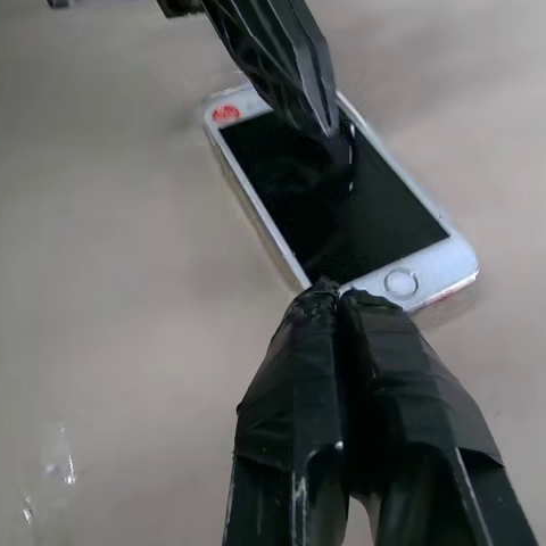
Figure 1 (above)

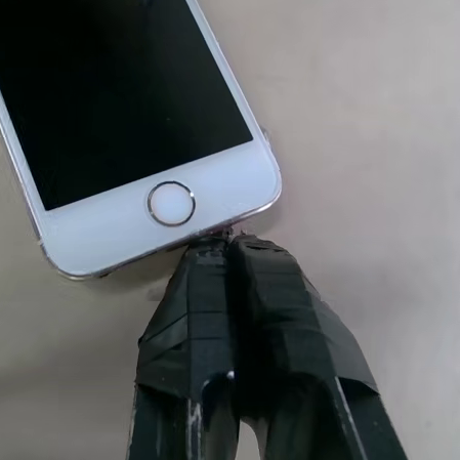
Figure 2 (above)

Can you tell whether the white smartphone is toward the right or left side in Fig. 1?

right

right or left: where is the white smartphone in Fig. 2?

left

